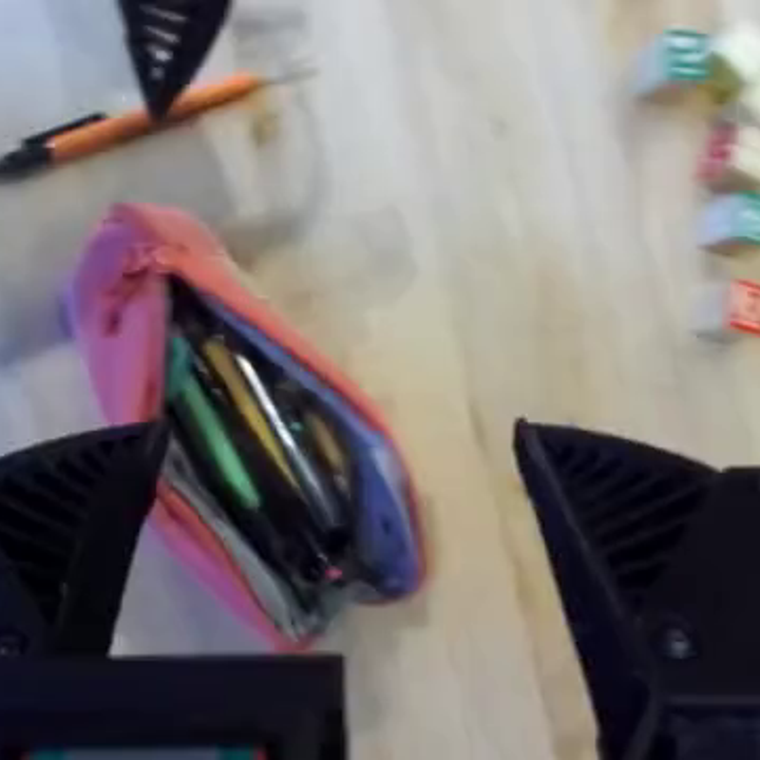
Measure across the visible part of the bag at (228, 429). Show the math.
True span ≈ 21.8 cm
Edges: (77, 269), (390, 601)
Span in the image = sqrt((390 - 77)^2 + (601 - 269)^2) = 456 px
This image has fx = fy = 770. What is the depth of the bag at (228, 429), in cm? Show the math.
Distance from the camera = focal length * true span / span in the image = 770 * 21.8 / 456 = 36.8 cm
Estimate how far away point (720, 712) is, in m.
0.103
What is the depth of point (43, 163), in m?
0.393
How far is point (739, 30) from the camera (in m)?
0.464
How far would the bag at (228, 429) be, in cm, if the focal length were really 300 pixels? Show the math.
Distance from the camera = focal length * true span / span in the image = 300 * 21.8 / 456 = 14.3 cm
